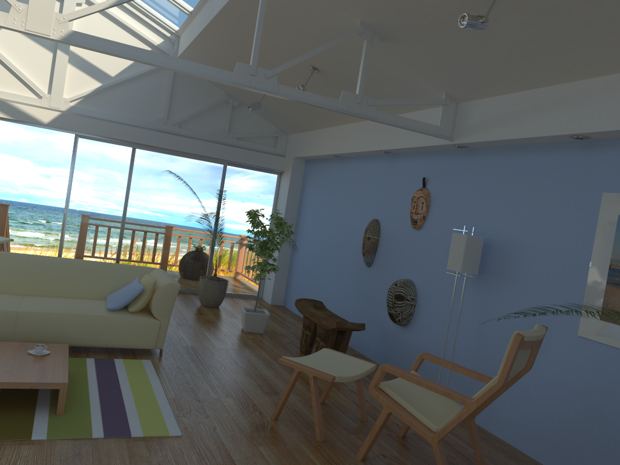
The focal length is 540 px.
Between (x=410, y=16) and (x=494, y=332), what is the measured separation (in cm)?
243

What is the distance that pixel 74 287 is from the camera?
4866 mm

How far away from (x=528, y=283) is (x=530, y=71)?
1.50 meters

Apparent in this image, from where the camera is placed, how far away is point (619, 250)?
3.30 metres

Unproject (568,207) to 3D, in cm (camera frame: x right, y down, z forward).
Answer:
(177, -17, 369)

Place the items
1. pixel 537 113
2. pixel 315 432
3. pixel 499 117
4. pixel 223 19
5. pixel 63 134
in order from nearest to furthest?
pixel 315 432, pixel 537 113, pixel 499 117, pixel 223 19, pixel 63 134

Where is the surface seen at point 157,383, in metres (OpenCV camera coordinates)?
(-1.12, 1.11, 3.94)

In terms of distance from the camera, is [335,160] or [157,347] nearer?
[157,347]

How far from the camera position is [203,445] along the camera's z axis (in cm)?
311

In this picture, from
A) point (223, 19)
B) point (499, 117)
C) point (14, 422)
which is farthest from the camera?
point (223, 19)

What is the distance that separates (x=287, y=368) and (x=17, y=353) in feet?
7.31

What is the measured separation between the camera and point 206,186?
7773 mm

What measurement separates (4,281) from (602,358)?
4649 mm

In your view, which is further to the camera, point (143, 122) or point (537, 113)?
point (143, 122)

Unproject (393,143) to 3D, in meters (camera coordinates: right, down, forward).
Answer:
(0.85, -0.90, 5.46)

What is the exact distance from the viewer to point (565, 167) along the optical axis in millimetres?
3756

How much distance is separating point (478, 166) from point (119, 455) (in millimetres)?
3450

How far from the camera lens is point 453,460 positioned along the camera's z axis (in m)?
3.45

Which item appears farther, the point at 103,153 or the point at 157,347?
the point at 103,153

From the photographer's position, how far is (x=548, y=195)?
3851mm

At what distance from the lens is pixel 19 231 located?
41.6 feet

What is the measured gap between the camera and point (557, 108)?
3.63 metres

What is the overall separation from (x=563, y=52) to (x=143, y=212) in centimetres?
573
